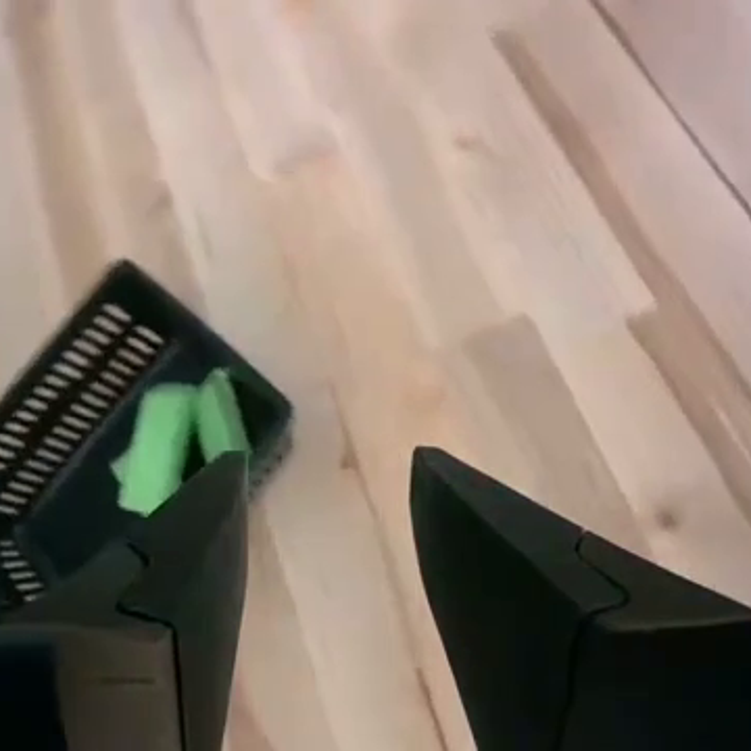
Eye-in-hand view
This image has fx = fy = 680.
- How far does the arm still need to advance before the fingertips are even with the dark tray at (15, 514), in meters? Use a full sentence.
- Only counting the approach direction, the dark tray at (15, 514) is forward of the fingertip plane by 0.189 meters.
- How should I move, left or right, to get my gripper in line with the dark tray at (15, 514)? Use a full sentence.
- Measured against the claw, the dark tray at (15, 514) lies left.
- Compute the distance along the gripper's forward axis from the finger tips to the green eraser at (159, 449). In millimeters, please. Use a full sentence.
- Along where the gripper points, the separation between its tips and the green eraser at (159, 449) is 171 millimeters.
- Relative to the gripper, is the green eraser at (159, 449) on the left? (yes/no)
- Yes
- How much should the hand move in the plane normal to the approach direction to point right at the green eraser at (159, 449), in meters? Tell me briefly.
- Move 0.063 meters left and 0.081 meters down.
